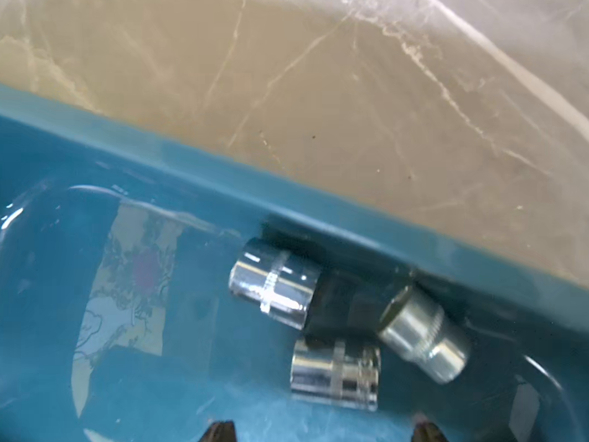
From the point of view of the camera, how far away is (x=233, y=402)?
12.7 cm

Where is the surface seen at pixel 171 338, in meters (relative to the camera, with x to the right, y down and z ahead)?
(-0.043, 0.038, 0.132)

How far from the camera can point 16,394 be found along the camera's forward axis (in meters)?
0.143

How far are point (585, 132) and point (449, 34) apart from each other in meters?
0.051

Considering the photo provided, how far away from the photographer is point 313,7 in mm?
132

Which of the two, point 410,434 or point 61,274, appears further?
point 61,274

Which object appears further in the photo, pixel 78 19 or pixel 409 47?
pixel 78 19

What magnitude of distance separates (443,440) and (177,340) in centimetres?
8.9

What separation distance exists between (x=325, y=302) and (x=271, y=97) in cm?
6.9

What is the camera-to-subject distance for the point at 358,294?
0.117 metres

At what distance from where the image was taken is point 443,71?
4.77 inches

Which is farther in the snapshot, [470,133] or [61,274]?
[61,274]

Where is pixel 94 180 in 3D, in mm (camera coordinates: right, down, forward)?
(-69, -13, 133)

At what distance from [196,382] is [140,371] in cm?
2.1

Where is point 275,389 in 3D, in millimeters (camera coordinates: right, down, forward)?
(-6, 52, 123)

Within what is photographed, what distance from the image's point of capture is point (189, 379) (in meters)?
0.130

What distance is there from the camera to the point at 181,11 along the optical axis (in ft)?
0.467

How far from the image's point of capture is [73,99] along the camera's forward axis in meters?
0.150

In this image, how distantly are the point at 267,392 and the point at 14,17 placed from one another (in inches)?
6.67

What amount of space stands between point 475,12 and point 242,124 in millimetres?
84

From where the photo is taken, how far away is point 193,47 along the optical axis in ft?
0.462
